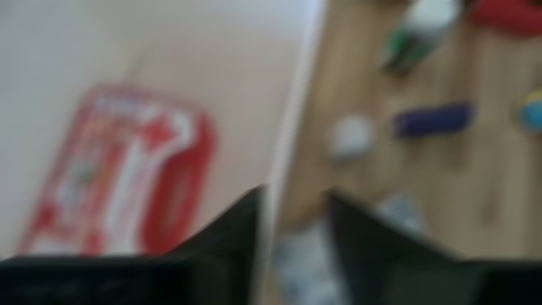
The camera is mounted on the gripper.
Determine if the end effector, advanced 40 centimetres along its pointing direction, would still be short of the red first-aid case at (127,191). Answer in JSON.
{"value": false}

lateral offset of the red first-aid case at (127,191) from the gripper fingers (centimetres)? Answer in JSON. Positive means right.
{"right_cm": -18.1}

